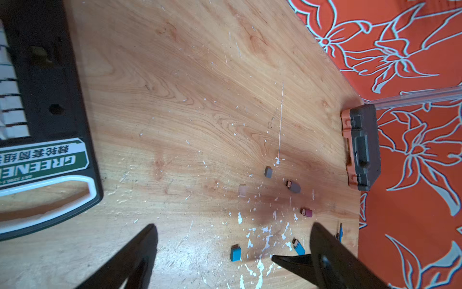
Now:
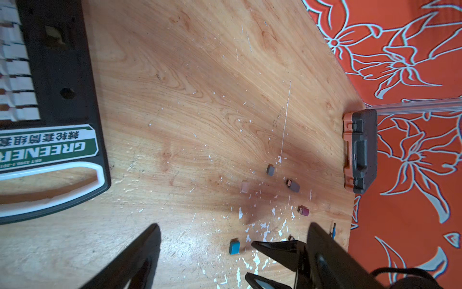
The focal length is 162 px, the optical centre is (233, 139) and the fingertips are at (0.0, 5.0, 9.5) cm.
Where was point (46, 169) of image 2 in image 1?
[37, 184]
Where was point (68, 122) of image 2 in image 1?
[58, 137]
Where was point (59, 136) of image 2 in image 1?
[49, 152]
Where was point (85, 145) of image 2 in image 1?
[75, 158]
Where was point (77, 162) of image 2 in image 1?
[68, 176]
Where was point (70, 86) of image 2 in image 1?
[59, 102]
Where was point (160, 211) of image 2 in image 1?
[155, 221]
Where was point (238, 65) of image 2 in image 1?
[228, 70]
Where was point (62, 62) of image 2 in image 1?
[50, 80]
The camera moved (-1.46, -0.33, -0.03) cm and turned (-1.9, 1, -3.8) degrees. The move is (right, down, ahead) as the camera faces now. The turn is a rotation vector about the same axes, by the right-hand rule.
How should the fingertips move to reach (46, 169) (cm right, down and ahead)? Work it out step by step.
Match in image 1: (37, 184)
Lens distortion: small
Without the rotation = (37, 184) rotated by (1.9, -1, 3.8) degrees = (29, 166)
Disparity in x = 29 - 46 = -17 px
Pixels from centre = 29 - 233 = -204 px
Depth = (focal length * move right - pixels from centre * move ahead) / disparity = (162 * (-1.46) - (-204) * (-0.03)) / (-17) = (-236.52 - 6.12) / (-17) = -242.64 / (-17) = 14.3 cm
Right of the camera ~ -16.6 cm
Down from the camera ~ 2.4 cm
From the fingertips = (right, down, depth) - fingertips = (-16.6, 2.4, 14.3) - (0.0, 5.0, 9.5) = (-16.6, -2.6, 4.8) cm
Would the fingertips close on that exact spot? no
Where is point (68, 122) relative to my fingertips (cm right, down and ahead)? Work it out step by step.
Match in image 1: (58, 137)
Lens distortion: small
Without the rotation = (58, 137) rotated by (1.9, -1, 3.8) degrees = (52, 120)
Disparity in x = 52 - 68 = -16 px
Pixels from centre = 52 - 233 = -181 px
Depth = (focal length * move right - pixels from centre * move ahead) / disparity = (162 * (-1.46) - (-181) * (-0.03)) / (-16) = (-236.52 - 5.43) / (-16) = -241.95 / (-16) = 15.1 cm
Right of the camera = (x - centre x) * depth / focal length = (68 - 233) * 15.1 / 162 = -15.4 cm
Down from the camera = (y - centre y) * depth / focal length = (122 - 139) * 15.1 / 162 = -1.6 cm
From the fingertips = (right, down, depth) - fingertips = (-15.4, -1.6, 15.1) - (0.0, 5.0, 9.5) = (-15.4, -6.6, 5.6) cm
Would the fingertips close on that exact spot? no
